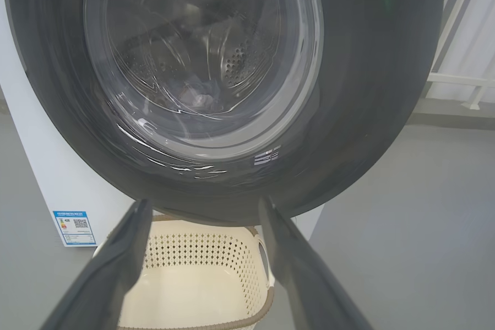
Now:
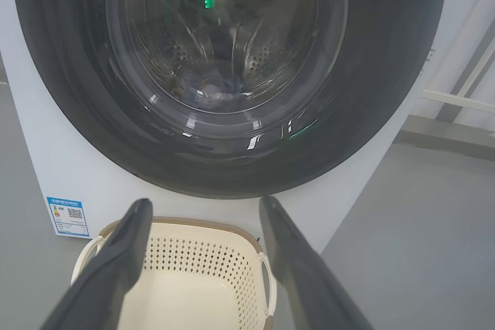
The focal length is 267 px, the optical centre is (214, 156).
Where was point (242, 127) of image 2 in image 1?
[227, 125]
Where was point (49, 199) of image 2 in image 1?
[55, 212]
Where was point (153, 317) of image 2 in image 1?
[166, 309]
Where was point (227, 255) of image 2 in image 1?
[227, 243]
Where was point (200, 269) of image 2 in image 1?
[203, 260]
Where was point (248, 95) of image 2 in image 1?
[227, 95]
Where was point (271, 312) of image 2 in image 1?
[272, 284]
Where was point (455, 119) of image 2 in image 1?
[427, 94]
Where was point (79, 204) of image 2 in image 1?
[83, 214]
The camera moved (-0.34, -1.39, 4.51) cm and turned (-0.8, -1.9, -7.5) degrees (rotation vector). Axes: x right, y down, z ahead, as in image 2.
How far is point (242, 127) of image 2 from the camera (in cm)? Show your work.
Match in image 1: (227, 125)
Lens distortion: small
With the camera's turn undone = (227, 125) rotated by (0.8, 1.9, 7.5) degrees = (240, 124)
Shift in y = 124 - 127 = -3 px, too small to triangulate
Estimated depth ≈ 42.0 cm
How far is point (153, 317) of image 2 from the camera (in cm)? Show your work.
Match in image 1: (166, 309)
Lens distortion: small
With the camera's turn undone = (166, 309) rotated by (0.8, 1.9, 7.5) degrees = (156, 296)
Shift in y = 296 - 317 = -21 px
Pixels from centre = 296 - 156 = 140 px
Depth = (focal length × move down - pixels from centre × move ahead) / shift = (267 × (-1.39) - 140 × 4.51) / (-21) = (-371.13 - 631.4) / (-21) = -1002.53 / (-21) = 47.7 cm
